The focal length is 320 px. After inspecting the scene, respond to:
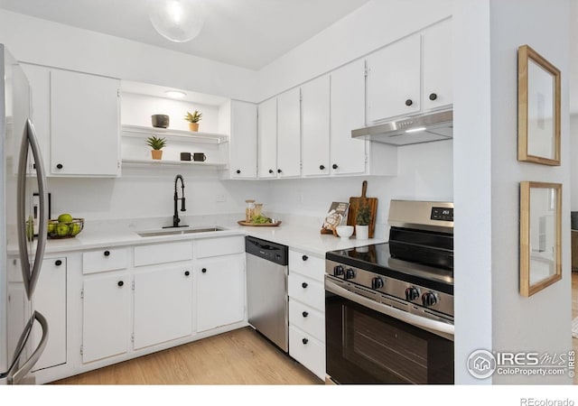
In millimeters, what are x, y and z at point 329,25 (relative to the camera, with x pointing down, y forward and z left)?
(-1338, 2408, -303)

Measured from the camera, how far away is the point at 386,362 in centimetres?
154

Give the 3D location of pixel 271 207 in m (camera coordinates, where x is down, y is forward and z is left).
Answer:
(0.05, 3.67, 0.20)

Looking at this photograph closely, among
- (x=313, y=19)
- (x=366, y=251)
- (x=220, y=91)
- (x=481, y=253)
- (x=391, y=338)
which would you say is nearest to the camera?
(x=481, y=253)

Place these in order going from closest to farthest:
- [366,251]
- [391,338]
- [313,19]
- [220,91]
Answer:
1. [391,338]
2. [366,251]
3. [313,19]
4. [220,91]

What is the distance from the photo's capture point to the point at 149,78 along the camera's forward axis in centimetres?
267

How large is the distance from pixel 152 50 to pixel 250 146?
3.88 feet

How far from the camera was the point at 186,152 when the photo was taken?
3146 mm

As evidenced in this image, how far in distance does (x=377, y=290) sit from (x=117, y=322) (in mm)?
1811

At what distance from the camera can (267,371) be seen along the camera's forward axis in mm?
2184

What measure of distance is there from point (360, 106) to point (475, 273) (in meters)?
1.43

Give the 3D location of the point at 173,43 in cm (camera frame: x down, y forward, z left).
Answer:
(-133, 267, 96)

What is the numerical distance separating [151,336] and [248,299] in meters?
0.80

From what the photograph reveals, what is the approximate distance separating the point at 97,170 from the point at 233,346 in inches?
68.0

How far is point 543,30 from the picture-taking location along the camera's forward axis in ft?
4.28

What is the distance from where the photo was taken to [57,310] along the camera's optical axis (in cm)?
204

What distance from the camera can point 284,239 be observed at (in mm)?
2352

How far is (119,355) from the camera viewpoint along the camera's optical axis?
2.25 meters

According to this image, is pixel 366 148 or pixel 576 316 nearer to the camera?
pixel 366 148

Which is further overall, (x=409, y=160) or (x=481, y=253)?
(x=409, y=160)

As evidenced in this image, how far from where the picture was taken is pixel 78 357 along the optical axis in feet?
6.95

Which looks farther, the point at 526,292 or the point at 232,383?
the point at 232,383

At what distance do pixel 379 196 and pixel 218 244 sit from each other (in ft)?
4.47
